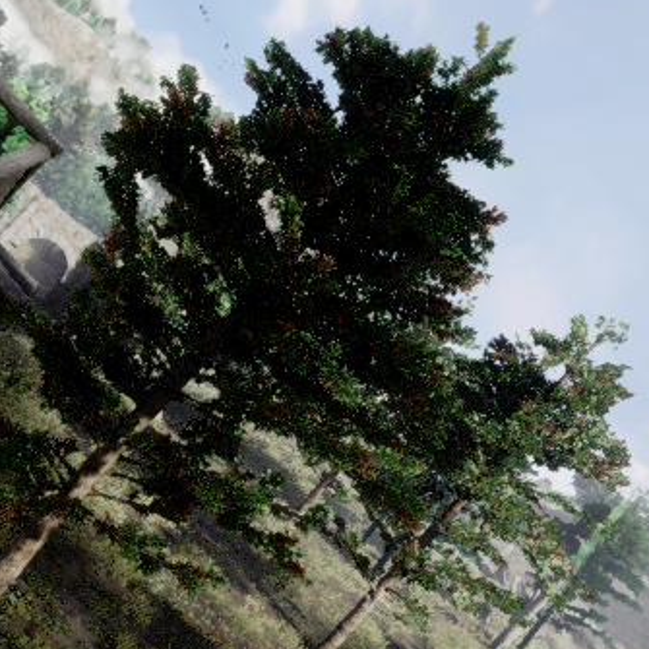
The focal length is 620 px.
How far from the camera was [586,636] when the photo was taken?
50969mm

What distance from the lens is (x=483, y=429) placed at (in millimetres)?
14195

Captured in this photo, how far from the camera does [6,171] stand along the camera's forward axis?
1359cm

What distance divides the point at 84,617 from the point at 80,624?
26 centimetres

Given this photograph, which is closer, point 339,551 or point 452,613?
point 339,551

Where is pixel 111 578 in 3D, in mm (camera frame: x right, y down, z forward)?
(-4250, 5031, 11951)

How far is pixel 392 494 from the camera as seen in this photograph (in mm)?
7172

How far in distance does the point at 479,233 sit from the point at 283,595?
13.4m

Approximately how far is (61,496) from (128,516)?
27.2 feet

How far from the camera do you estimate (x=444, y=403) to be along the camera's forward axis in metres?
7.20

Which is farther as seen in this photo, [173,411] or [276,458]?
[276,458]

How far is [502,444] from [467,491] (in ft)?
5.32

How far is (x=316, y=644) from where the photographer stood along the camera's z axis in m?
16.5

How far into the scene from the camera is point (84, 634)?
384 inches

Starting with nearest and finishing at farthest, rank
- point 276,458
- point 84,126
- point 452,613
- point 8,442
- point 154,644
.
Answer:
point 8,442 → point 154,644 → point 452,613 → point 276,458 → point 84,126

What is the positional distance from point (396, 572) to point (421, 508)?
9.76 metres

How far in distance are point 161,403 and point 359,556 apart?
9.27 m

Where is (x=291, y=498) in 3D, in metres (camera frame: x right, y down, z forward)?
(-1.78, 8.82, 31.22)

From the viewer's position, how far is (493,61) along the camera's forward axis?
958 cm

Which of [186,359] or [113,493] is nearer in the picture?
[186,359]

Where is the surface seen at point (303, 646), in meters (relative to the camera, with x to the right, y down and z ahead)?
(-0.60, 8.13, 15.63)

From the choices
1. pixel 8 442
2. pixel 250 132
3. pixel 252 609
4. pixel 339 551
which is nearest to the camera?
pixel 250 132

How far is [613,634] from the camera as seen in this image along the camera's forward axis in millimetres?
60721
